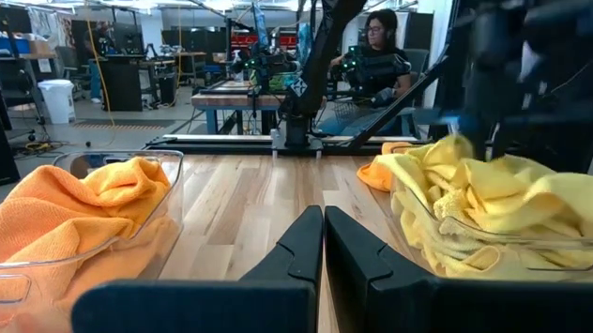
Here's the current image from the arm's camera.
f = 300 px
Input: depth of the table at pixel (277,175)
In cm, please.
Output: 63.6 centimeters.
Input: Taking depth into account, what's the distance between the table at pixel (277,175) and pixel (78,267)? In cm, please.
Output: 41.3 centimeters.
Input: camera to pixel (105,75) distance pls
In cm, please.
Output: 417.1 centimeters.
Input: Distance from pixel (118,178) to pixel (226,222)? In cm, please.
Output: 16.6 centimeters.
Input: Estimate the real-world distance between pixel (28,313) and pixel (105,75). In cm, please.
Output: 482.8 centimeters.
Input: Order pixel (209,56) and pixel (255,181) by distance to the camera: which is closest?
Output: Pixel (255,181).
